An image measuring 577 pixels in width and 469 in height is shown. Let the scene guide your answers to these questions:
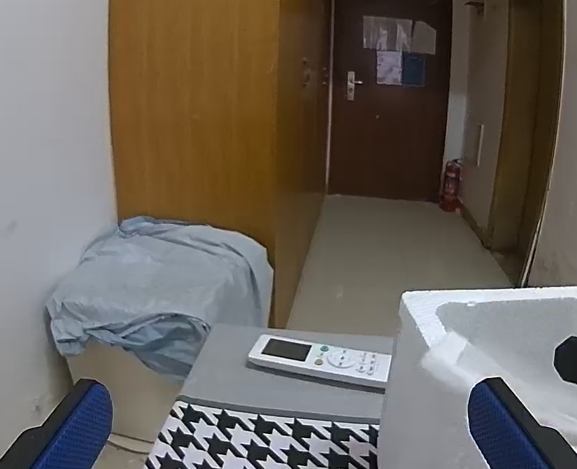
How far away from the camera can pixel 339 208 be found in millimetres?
3543

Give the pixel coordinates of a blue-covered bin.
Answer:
(159,300)

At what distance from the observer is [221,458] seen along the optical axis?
13.17 inches

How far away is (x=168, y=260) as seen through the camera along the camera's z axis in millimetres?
1261

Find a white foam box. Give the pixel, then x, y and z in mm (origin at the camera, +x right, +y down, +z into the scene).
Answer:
[454,439], at (81, 99, 182)

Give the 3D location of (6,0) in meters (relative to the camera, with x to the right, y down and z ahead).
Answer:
(-0.687, -0.585, 0.772)

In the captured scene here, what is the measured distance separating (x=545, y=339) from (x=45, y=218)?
1188 mm

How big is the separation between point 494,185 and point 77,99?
253.9 centimetres

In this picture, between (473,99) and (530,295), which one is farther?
(473,99)

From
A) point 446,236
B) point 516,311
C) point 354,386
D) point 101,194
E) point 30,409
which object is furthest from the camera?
point 446,236

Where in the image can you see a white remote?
(320,359)

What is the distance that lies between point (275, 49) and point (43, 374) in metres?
1.183

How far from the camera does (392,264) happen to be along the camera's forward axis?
8.305ft

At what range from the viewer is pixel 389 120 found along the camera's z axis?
11.964 feet

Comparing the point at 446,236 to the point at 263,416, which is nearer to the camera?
the point at 263,416

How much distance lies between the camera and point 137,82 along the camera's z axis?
4.305 feet

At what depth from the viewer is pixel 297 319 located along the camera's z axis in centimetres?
194.7

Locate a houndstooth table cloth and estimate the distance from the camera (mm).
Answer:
(271, 468), 328 mm

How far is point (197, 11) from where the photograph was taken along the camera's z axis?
120.4cm

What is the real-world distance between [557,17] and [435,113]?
1.889 meters

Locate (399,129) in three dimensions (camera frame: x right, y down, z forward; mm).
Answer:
(977, -939, 3660)
